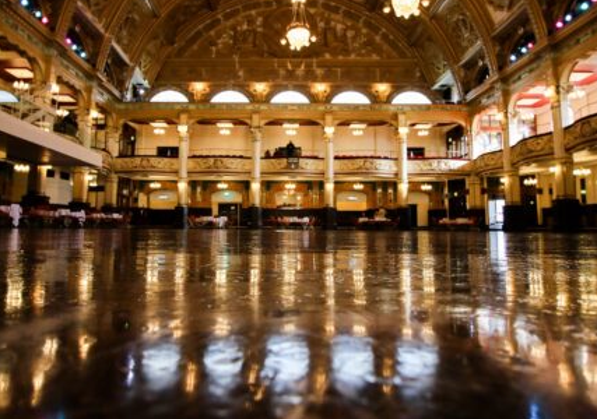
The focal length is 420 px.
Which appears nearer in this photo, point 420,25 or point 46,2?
point 46,2

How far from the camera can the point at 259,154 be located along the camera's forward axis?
23.7 m

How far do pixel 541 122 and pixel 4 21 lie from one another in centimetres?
2635

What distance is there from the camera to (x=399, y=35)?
84.0ft

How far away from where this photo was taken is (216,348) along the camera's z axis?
524mm

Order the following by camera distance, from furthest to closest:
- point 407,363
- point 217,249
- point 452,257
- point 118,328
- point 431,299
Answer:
point 217,249 → point 452,257 → point 431,299 → point 118,328 → point 407,363

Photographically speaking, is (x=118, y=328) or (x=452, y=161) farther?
(x=452, y=161)

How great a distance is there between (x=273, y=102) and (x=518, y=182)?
13.4m

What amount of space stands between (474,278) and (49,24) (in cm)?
1927

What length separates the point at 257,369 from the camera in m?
0.45

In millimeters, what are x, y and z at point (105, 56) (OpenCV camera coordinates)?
(-9299, -7367, 19400)

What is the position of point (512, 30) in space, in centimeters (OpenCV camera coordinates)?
(968, -819, 1931)

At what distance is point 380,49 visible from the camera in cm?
2593

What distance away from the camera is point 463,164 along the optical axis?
2373 centimetres

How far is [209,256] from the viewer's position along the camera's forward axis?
7.78ft

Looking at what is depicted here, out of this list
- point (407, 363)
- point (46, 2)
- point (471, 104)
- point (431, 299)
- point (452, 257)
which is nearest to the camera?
point (407, 363)

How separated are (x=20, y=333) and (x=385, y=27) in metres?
28.0

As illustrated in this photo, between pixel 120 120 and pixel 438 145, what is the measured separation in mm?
19667

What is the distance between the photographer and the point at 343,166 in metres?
24.0

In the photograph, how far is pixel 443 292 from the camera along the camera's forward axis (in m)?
1.09

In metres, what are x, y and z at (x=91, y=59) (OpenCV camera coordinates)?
(-9.84, -7.14, 19.11)

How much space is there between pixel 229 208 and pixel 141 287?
2544 centimetres

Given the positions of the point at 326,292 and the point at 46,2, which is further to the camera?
the point at 46,2
